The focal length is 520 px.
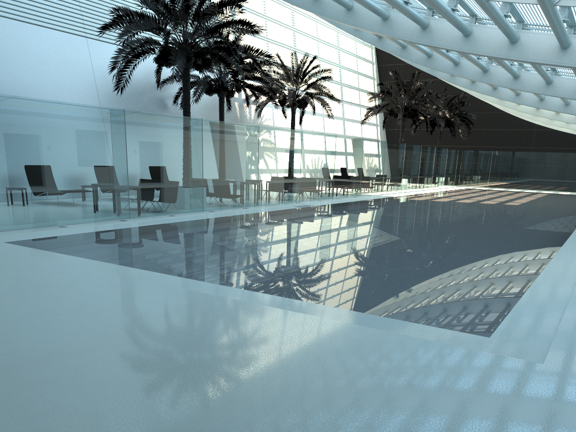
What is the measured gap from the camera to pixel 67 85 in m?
19.6

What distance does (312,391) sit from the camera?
11.9 ft

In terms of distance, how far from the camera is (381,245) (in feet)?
35.8

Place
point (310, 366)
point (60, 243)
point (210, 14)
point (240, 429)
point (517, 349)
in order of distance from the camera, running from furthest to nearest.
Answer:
point (210, 14)
point (60, 243)
point (517, 349)
point (310, 366)
point (240, 429)

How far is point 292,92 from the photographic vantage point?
86.6ft

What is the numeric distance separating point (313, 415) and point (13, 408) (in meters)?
1.97

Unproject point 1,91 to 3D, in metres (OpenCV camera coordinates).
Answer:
(-9.13, -3.89, 17.43)

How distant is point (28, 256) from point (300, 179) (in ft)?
43.9

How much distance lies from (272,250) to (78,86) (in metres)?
13.6

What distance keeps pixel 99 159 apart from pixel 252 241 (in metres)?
4.54

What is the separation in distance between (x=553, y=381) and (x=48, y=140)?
35.6 ft

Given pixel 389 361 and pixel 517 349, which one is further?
pixel 517 349

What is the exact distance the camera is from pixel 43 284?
647cm

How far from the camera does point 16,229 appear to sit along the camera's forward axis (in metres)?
10.9

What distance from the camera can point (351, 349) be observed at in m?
4.51

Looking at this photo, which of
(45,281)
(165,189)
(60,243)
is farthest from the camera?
(165,189)

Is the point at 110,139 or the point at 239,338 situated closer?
the point at 239,338

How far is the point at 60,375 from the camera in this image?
12.3 feet

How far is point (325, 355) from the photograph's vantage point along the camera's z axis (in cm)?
435

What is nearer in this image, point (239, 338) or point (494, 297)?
point (239, 338)

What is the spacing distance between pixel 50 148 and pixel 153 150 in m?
2.99

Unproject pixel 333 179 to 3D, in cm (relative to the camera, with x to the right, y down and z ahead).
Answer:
(196, -152, 2296)

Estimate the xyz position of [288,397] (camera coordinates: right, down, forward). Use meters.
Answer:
(0.01, 1.28, 3.51)
